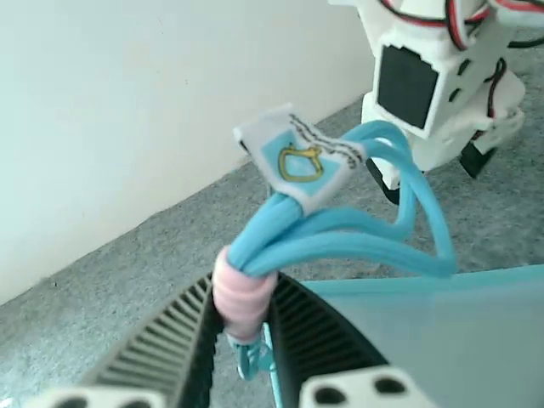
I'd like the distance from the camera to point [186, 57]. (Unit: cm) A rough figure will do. Approximately 41 cm
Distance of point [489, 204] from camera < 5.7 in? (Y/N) N
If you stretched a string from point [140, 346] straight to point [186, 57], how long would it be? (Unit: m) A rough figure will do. Approximately 0.38 m
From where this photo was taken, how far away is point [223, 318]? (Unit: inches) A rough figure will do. Approximately 4 in
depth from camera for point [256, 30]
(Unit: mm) Approximately 415 mm
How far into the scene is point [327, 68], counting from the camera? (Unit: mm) Approximately 457 mm
